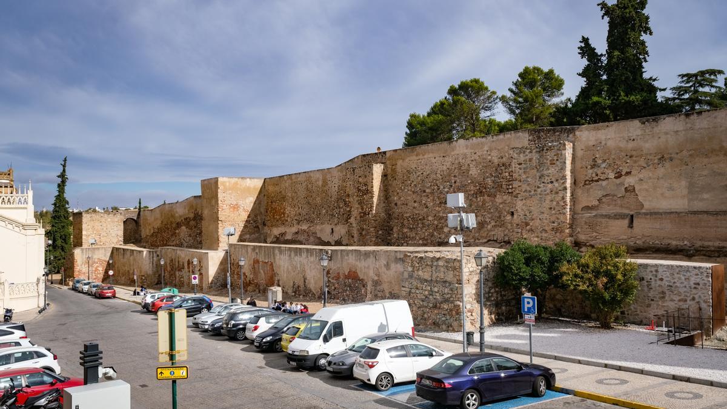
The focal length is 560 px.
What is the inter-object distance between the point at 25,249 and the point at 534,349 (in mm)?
29500

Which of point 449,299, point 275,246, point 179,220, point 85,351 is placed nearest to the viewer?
point 85,351

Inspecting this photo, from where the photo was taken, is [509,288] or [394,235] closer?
[509,288]

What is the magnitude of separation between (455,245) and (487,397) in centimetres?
1492

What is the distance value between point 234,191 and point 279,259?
37.8 ft

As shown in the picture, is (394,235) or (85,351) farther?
(394,235)

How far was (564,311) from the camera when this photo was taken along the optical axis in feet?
66.5

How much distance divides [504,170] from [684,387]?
14077 mm

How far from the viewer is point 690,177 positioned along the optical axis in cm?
2005

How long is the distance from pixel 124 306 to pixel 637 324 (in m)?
26.6

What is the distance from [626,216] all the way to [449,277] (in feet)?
26.1

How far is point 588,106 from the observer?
108 feet

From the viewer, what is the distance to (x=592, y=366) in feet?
45.8

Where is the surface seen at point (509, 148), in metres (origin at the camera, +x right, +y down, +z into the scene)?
(6.50, -2.50, 24.72)

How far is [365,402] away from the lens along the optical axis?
11523 millimetres

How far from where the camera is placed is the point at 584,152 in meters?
22.9

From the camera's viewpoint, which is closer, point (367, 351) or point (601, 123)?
point (367, 351)

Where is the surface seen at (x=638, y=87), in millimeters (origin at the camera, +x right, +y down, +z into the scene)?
(15691, -6663, 31703)

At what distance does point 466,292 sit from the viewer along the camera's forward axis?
18.7m

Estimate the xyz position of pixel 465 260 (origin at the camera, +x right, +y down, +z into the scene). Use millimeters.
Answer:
(3481, 1900, 18969)

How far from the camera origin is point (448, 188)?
27.3 m

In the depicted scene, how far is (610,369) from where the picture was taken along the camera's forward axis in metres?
13.6

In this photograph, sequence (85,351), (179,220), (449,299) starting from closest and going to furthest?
(85,351) → (449,299) → (179,220)
